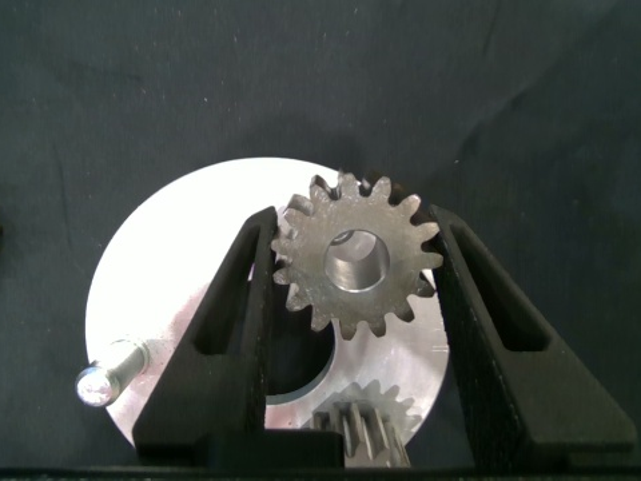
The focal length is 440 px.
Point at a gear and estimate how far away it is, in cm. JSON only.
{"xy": [359, 285], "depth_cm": 10.8}
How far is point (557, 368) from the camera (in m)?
0.073
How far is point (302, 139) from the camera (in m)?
0.161
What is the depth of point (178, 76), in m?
0.157
